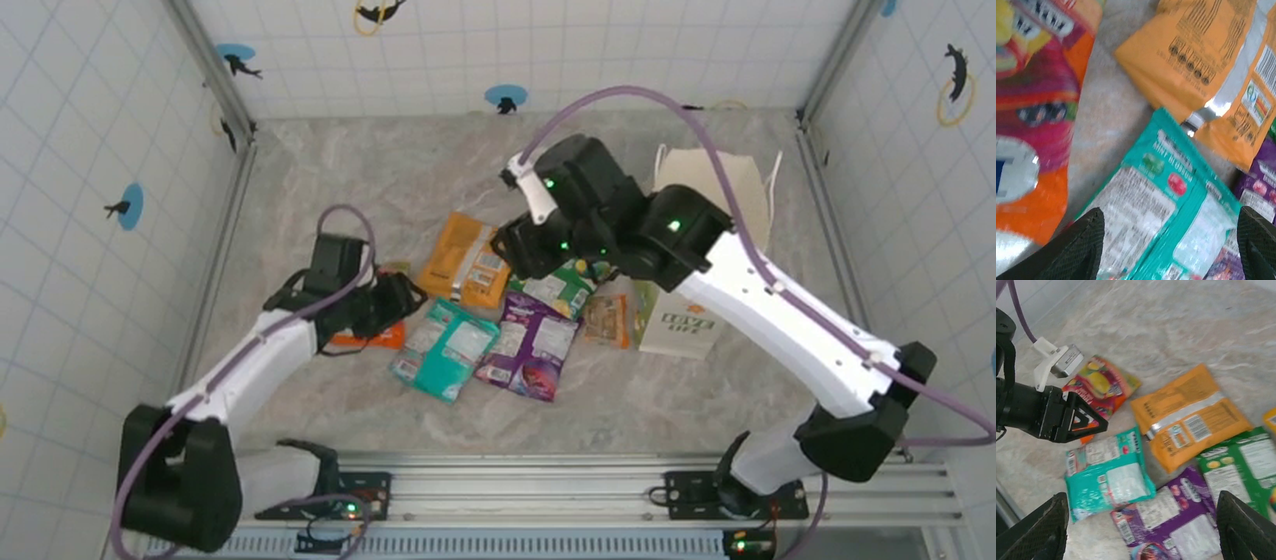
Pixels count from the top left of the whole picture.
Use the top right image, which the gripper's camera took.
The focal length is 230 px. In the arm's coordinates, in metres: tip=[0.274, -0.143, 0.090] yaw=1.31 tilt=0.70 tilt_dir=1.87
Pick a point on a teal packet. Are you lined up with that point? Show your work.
Teal packet: at (1136, 200)
Spot straight below the gripper: (1109, 179)
Error right in the image ≈ 0.015 m
Error up in the image ≈ -0.016 m
Image right, in the arm's axes = (cos(yaw), sin(yaw)) = (cos(1.31), sin(1.31)) = (0.258, 0.966)
Image up, in the arm's axes = (-sin(yaw), cos(yaw)) = (-0.966, 0.258)
Move = error right · image right + error up · image up = 0.015 · (0.258, 0.966) + (-0.016) · (-0.966, 0.258) = (0.019, 0.010) m
Target = tip + move = (0.274, -0.143) + (0.019, 0.010) = (0.293, -0.133) m
Length of the move = √(0.019² + 0.010²) = 0.021 m
Lined up (within 0.02 m)? 0.021 ≥ 0.02, so no
